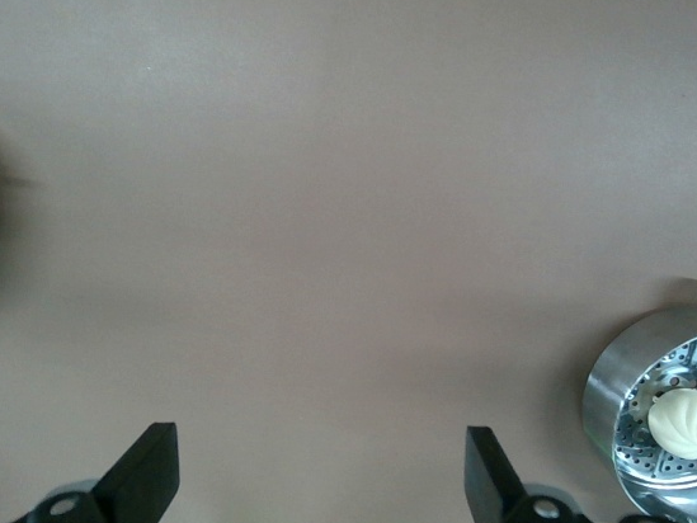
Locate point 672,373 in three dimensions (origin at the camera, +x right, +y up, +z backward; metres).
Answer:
(0.381, -0.132, -0.566)

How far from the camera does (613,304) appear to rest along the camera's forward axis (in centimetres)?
55.0

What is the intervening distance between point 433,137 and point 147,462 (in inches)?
17.85

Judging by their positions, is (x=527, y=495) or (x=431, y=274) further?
(x=431, y=274)

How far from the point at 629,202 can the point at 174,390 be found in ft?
1.843

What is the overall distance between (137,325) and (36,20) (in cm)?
33.9

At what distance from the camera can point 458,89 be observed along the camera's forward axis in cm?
50.7

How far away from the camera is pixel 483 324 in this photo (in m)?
0.560

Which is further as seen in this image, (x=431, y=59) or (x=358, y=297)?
(x=358, y=297)

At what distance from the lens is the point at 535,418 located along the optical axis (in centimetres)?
58.2

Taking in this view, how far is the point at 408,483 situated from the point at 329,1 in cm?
55.7

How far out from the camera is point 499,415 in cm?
58.3

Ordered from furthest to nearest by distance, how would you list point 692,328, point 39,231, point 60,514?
point 39,231 > point 692,328 > point 60,514

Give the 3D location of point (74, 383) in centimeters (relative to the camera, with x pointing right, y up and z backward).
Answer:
(-33.0, -14.7, -59.4)

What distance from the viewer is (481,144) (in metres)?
0.518

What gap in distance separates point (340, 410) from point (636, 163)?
0.432m

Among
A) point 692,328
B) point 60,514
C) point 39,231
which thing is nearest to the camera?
point 60,514

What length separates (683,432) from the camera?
1.739 feet

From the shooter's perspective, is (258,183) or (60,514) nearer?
(60,514)

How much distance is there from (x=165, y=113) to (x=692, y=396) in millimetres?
658

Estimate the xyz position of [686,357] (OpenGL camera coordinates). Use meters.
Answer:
(0.393, -0.112, -0.559)

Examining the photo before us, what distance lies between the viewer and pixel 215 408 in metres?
0.594

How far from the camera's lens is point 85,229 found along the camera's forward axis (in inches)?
21.77
